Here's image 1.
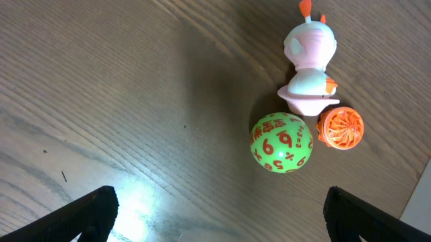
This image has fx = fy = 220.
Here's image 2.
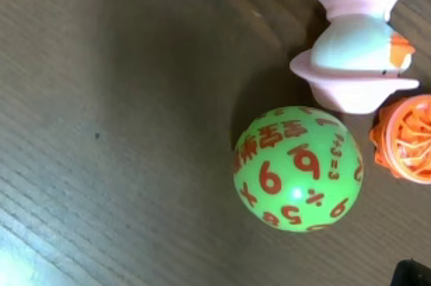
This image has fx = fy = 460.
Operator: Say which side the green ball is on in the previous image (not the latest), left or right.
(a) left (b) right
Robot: (b) right
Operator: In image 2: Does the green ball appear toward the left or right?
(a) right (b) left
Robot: (a) right
